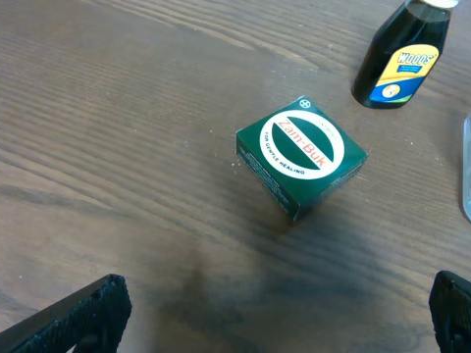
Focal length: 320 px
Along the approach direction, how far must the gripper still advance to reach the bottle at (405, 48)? That'd be 17 cm.
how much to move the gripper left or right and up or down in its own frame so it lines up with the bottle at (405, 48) It's 9 cm right and 6 cm up.
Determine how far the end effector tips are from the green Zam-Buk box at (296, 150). The gap is 12 cm.
